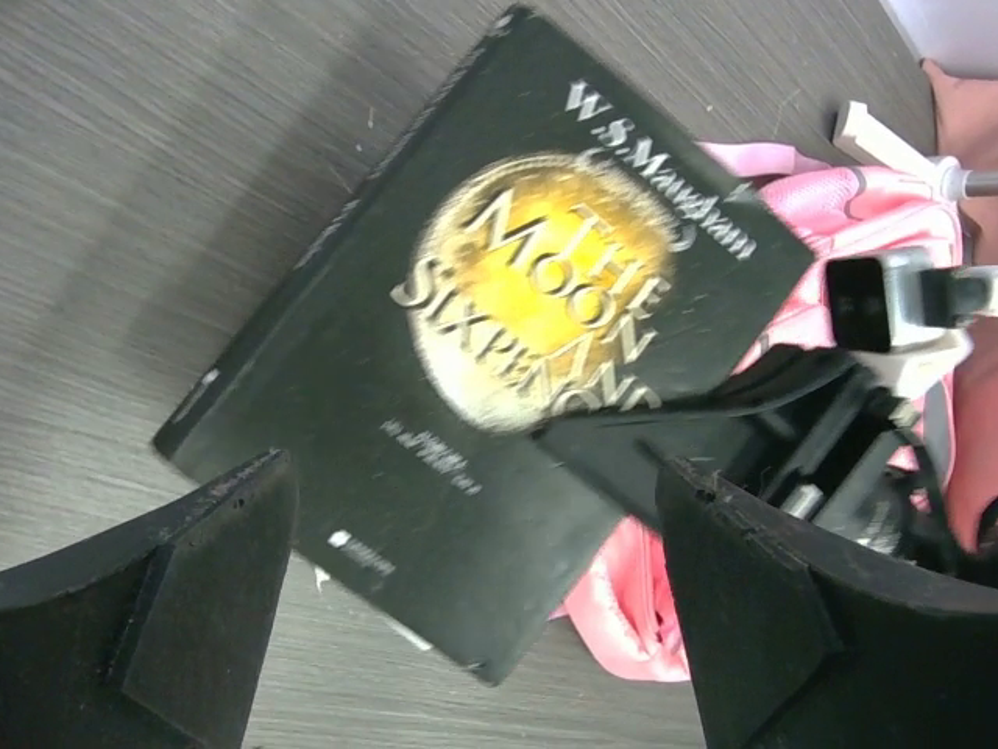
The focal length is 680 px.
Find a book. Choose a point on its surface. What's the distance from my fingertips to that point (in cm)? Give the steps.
Where the fingertips would meet: at (474, 460), depth: about 14.9 cm
Book: at (548, 273), depth: about 25.3 cm
Ahead = object depth - fingertip depth = 25.3 - 14.9 = 10.4 cm
Right of the fingertips: about 2.6 cm
Down from the fingertips: about -5.7 cm
Straight-line distance = sqrt(ahead^2 + right^2 + down^2) = sqrt(10.4^2 + 2.6^2 + (-5.7)^2) = 12.1 cm
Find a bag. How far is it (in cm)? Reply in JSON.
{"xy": [859, 211], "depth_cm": 47.7}
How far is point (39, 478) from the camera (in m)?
0.290
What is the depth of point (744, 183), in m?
0.262
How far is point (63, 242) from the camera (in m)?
0.284
